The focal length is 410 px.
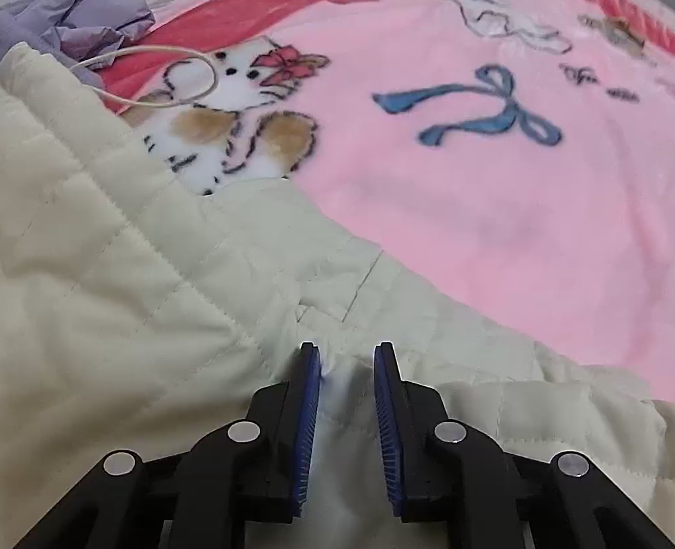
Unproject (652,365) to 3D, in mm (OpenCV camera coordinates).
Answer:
(217, 65, 215)

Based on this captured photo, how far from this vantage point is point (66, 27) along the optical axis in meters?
0.27

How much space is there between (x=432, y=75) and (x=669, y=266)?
0.29 meters

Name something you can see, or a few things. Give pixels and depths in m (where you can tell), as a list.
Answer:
- pink blanket [545, 209]: 0.280 m
- cream quilted jacket [69, 302]
- thin cream drawstring [147, 71]: 0.319 m

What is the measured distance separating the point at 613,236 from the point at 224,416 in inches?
12.18

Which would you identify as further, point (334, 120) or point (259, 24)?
point (259, 24)

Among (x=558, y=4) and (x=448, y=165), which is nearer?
(x=448, y=165)

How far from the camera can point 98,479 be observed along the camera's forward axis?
62 mm

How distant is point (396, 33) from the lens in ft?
1.34

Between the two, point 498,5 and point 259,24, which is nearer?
point 259,24

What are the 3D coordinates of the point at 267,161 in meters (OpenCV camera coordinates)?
(-0.050, -0.080, 0.280)

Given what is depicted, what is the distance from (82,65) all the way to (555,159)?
442 millimetres

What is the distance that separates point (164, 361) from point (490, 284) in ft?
0.65

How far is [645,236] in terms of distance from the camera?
277 mm

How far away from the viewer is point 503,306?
0.774 ft

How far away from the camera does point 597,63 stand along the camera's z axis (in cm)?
46.5

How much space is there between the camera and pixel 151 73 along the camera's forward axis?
1.038 feet

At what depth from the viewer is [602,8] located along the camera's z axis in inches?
24.71
